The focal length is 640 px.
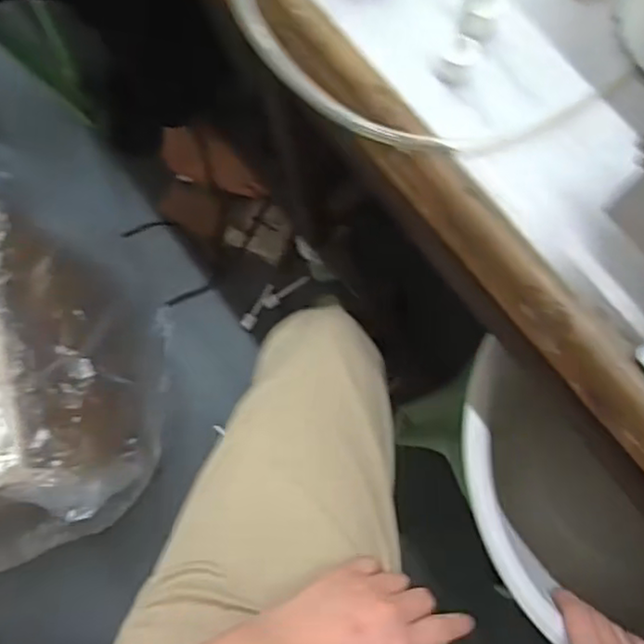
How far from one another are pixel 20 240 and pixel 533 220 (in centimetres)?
48.0

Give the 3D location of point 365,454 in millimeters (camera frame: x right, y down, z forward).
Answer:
(35, 102, 499)

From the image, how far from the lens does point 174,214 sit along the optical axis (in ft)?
3.61

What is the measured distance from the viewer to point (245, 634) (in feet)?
1.13

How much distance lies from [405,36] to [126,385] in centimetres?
45.4

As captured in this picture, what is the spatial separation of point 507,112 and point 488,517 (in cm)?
28.4

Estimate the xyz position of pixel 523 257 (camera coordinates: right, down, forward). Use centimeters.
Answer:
(10.7, -3.4, 32.6)

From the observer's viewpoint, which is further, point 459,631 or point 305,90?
point 459,631

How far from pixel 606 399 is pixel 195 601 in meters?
0.29

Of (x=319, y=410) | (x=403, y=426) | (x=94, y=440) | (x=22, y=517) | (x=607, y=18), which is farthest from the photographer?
(x=403, y=426)

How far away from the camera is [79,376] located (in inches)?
25.29

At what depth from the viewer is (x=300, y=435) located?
1.575 ft

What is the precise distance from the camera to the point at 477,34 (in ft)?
1.17

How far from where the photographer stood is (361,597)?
0.37 meters

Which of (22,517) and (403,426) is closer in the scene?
(22,517)

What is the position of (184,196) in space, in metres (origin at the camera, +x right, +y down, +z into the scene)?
(-0.218, -0.206, 1.076)

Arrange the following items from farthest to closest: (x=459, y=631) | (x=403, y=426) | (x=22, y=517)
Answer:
(x=403, y=426) > (x=22, y=517) > (x=459, y=631)

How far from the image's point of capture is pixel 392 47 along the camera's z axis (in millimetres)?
372

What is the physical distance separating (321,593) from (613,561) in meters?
0.32

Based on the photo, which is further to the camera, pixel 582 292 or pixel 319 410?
pixel 319 410

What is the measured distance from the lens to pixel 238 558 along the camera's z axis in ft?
1.43

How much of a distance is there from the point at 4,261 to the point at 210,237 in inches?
19.06

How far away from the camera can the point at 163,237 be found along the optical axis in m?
1.14
